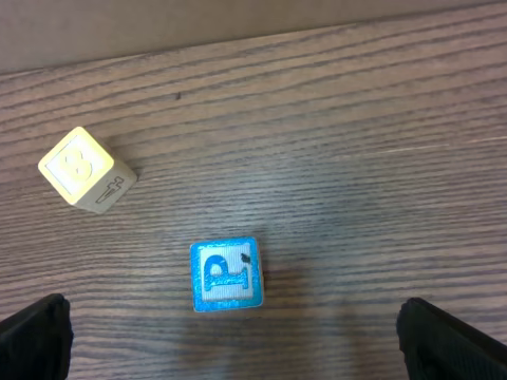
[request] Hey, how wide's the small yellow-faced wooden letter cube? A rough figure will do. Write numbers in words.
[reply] Forty-one millimetres.
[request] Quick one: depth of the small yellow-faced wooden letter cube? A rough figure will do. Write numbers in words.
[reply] One hundred sixty-six millimetres.
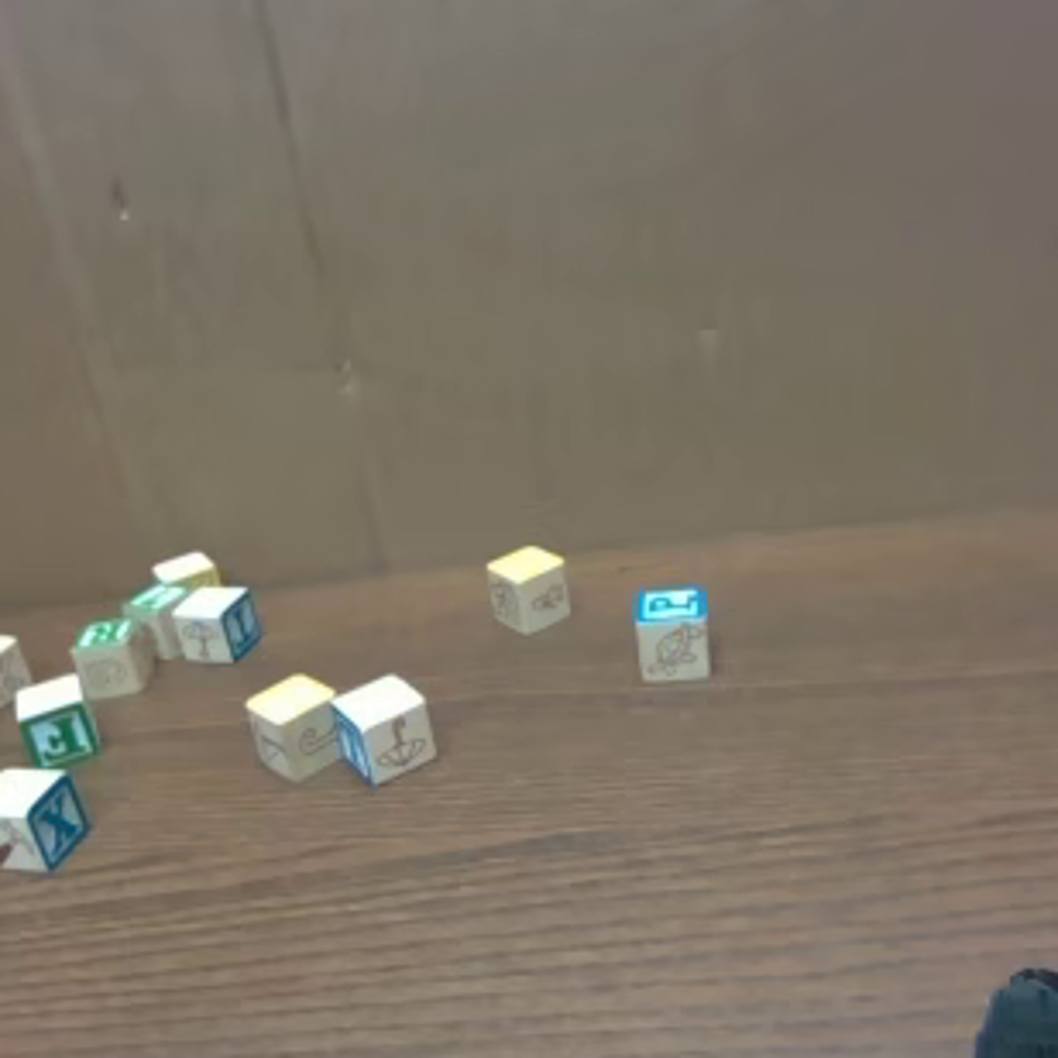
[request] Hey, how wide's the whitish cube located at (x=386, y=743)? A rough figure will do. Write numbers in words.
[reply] Thirty-six millimetres.
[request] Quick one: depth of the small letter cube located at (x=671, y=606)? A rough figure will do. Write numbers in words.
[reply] Four hundred eighty-three millimetres.
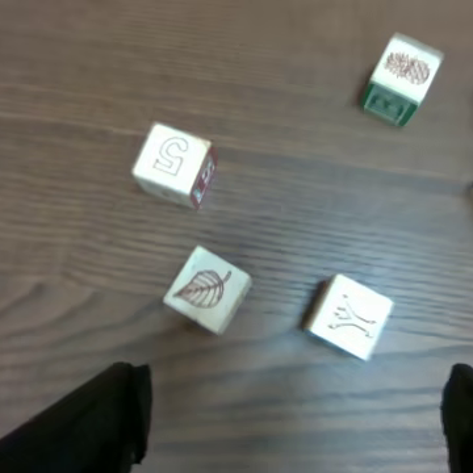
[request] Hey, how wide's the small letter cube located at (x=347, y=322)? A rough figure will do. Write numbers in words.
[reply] Thirty-two millimetres.
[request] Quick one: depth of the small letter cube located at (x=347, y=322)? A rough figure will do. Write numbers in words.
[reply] One hundred ninety-five millimetres.
